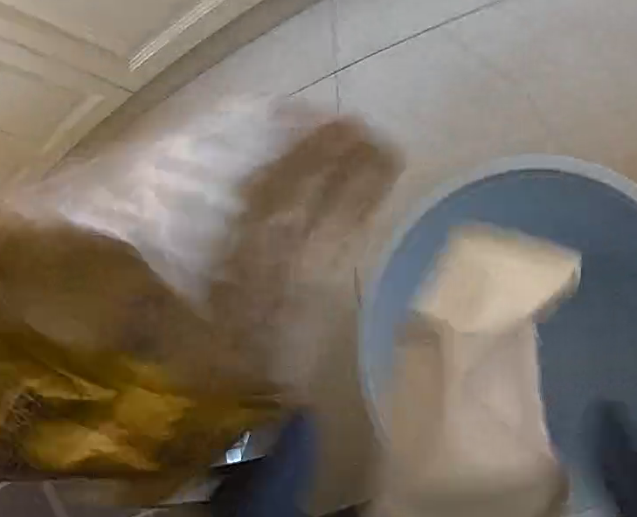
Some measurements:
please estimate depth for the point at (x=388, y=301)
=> Around 39.5 centimeters.
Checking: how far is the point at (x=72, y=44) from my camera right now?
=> It's about 87.1 centimeters away.
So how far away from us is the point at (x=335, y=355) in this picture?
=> About 72.6 centimeters.
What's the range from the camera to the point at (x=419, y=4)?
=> The depth is 73.5 centimeters.
